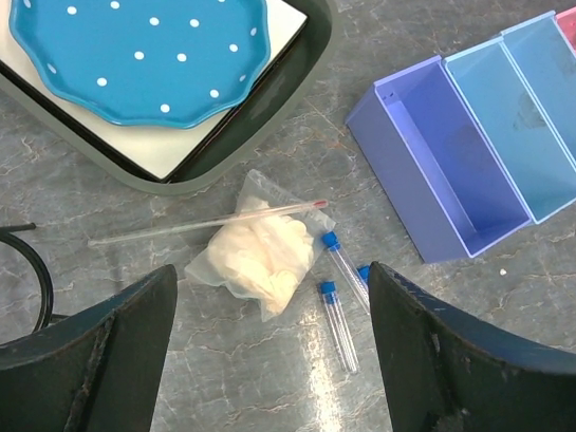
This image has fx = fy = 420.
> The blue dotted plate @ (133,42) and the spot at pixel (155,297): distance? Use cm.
Approx. 27.9cm
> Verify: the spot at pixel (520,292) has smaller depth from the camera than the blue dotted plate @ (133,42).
Nope
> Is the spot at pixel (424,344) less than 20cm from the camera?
Yep
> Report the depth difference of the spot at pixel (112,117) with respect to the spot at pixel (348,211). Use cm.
Approx. -10.5cm
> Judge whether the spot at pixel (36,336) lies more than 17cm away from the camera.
Nope
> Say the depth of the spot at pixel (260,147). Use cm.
Approx. 39.5cm
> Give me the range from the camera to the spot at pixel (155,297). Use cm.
Approx. 12.2cm
